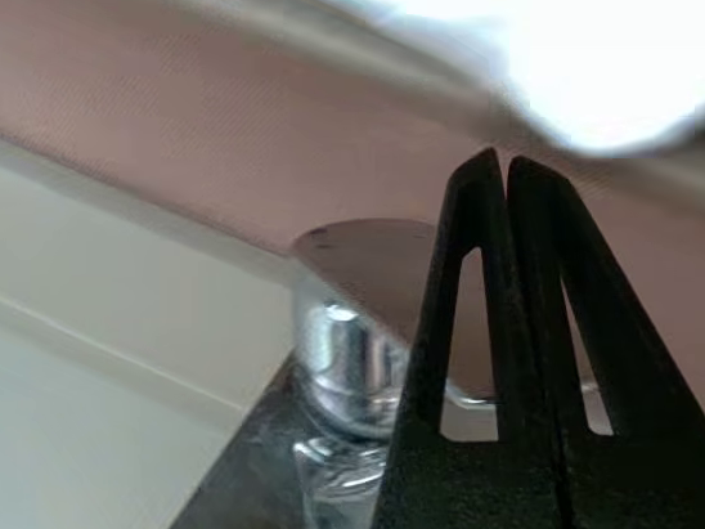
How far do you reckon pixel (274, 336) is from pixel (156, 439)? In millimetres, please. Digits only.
60
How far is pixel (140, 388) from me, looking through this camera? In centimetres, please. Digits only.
34.5
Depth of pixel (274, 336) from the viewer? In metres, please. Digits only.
0.350
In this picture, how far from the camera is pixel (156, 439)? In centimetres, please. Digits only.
33.0
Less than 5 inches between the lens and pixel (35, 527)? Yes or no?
no
